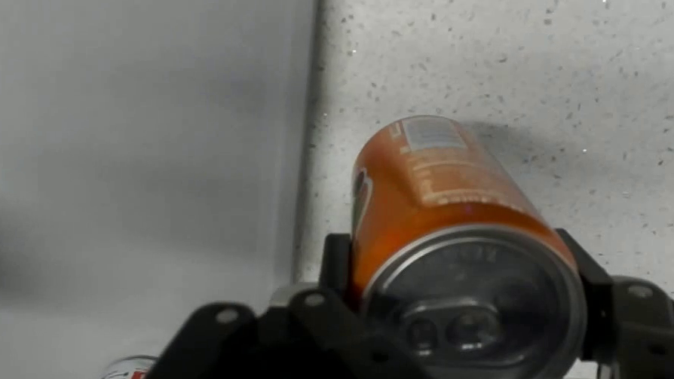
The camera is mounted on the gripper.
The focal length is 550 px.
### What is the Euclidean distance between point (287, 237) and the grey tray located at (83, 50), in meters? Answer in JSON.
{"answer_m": 0.125}

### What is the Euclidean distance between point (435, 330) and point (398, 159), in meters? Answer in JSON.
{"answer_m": 0.055}

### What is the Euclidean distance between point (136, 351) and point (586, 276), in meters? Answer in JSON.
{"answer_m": 0.272}

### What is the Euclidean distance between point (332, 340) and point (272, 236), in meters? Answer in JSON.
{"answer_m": 0.176}

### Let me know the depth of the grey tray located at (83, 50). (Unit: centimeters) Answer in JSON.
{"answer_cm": 24.9}

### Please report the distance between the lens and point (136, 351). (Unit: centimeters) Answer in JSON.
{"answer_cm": 32.5}

